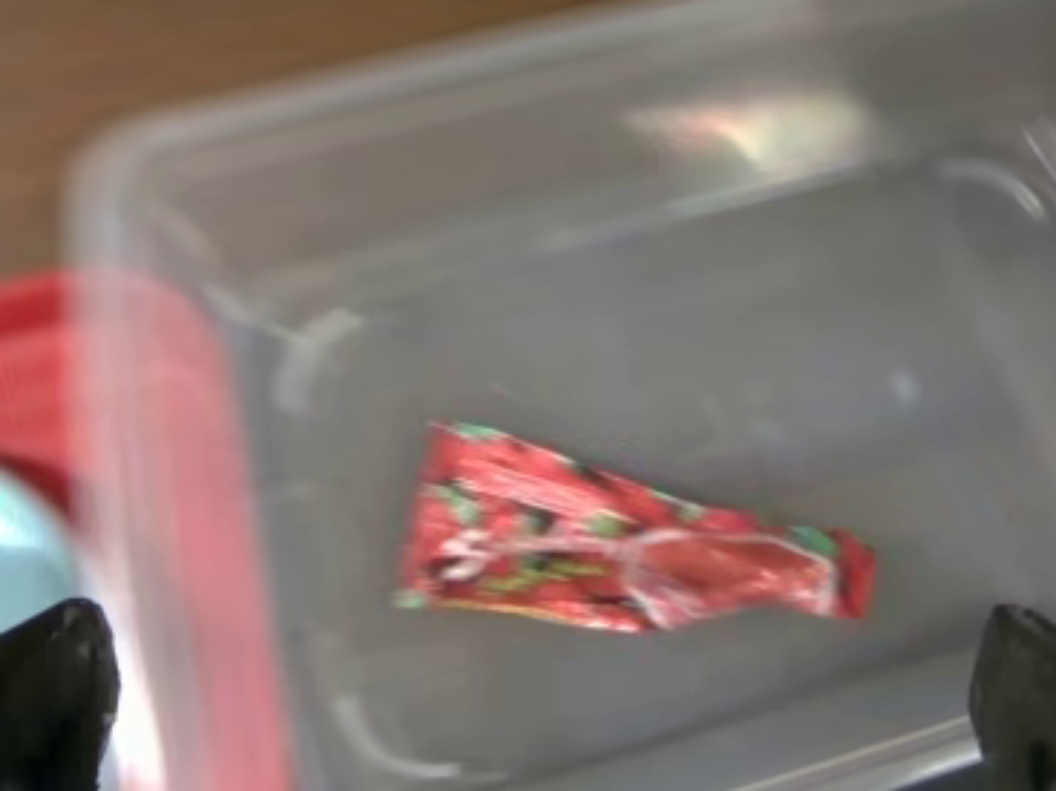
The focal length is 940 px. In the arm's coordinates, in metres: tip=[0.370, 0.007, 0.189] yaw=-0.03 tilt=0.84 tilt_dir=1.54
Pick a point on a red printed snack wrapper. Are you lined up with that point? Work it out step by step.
Red printed snack wrapper: pixel (556, 542)
Where the gripper would land if lowered vertically: (542, 687)
Error right in the picture ≈ 0.004 m
Error up in the picture ≈ 0.039 m
Picture right, in the arm's axes = (cos(yaw), sin(yaw)) = (cos(-0.03), sin(-0.03)) = (1.000, -0.030)
Picture up, in the arm's axes = (-sin(yaw), cos(yaw)) = (0.030, 1.000)
Move = error right × picture right + error up × picture up = 0.004 × (1.000, -0.030) + 0.039 × (0.030, 1.000) = (0.005, 0.039) m
New position = tip + move = (0.370, 0.007) + (0.005, 0.039) = (0.375, 0.046) m
Length of the move = √(0.005² + 0.039²) = 0.039 m
Lined up (within 0.02 m)? 0.039 ≥ 0.02, so no
